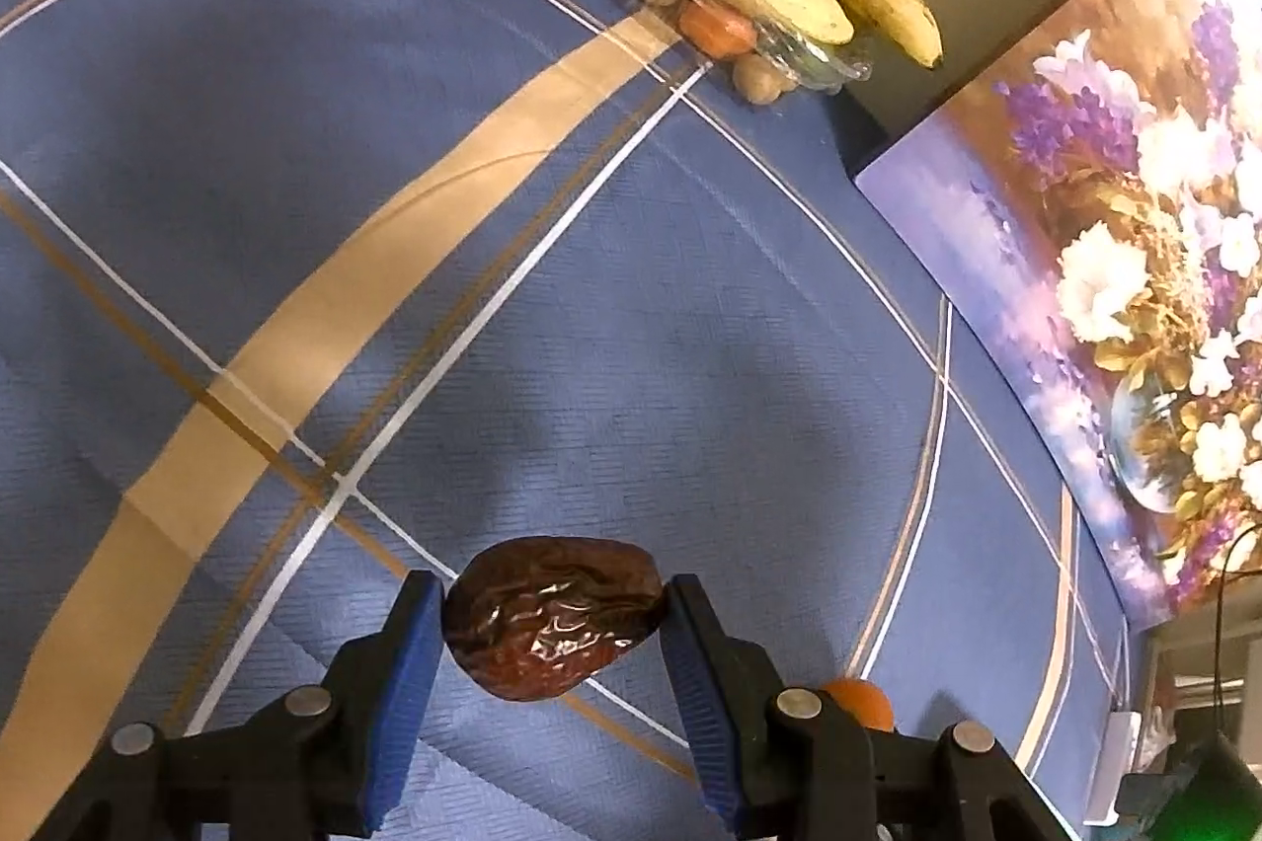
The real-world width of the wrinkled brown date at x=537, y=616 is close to 0.042 m.
